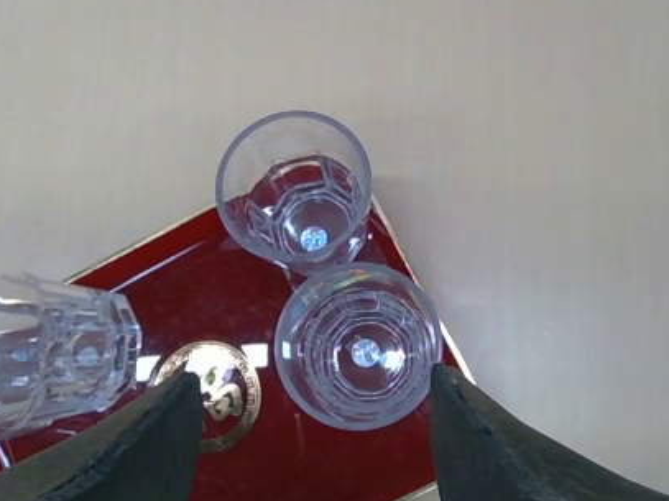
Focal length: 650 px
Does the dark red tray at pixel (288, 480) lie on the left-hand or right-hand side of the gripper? The dark red tray at pixel (288, 480)? left.
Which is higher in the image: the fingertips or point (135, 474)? In the image, the fingertips appear higher than point (135, 474).
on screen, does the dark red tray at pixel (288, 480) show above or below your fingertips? In the image, the dark red tray at pixel (288, 480) is below the fingertips.
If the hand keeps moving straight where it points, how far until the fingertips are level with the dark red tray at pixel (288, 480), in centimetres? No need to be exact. Roughly 5 cm.
